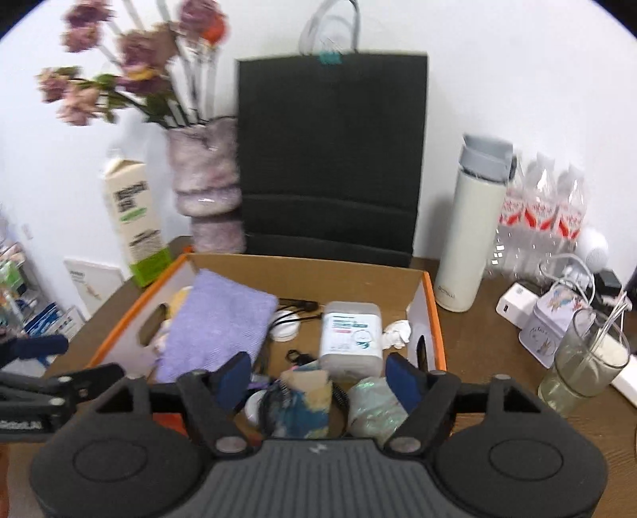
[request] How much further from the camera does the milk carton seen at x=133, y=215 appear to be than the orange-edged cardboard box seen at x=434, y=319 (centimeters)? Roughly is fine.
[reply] My estimate is 11 centimetres.
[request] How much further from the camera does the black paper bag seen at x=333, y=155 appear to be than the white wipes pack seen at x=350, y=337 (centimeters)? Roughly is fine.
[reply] My estimate is 5 centimetres.
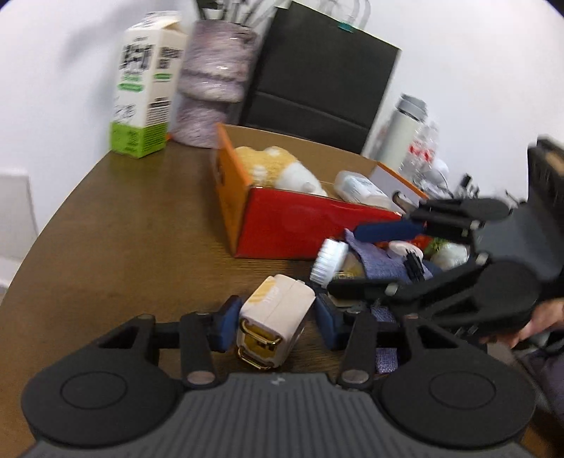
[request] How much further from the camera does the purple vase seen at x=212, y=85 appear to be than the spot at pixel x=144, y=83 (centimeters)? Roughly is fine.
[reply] My estimate is 10 centimetres.
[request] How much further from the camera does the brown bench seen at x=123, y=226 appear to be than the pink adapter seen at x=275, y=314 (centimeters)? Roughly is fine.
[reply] My estimate is 8 centimetres.
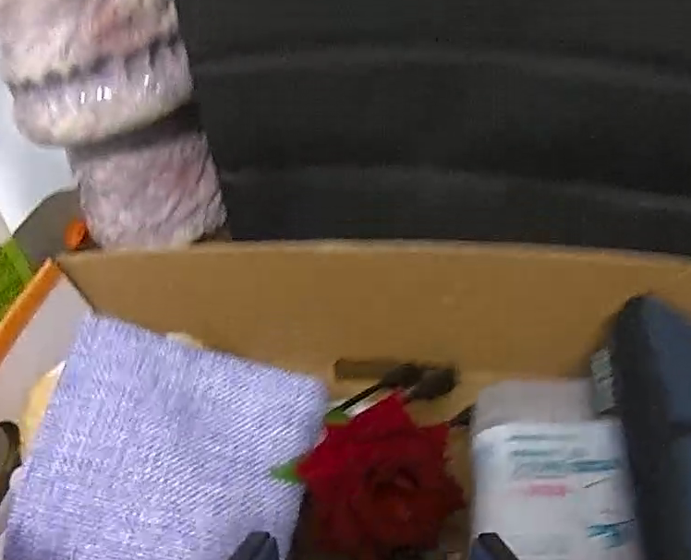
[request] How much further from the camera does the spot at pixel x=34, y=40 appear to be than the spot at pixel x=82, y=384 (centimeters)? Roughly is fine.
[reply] My estimate is 8 centimetres.
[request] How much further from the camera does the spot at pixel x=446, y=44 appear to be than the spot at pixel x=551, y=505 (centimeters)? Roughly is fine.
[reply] My estimate is 8 centimetres.
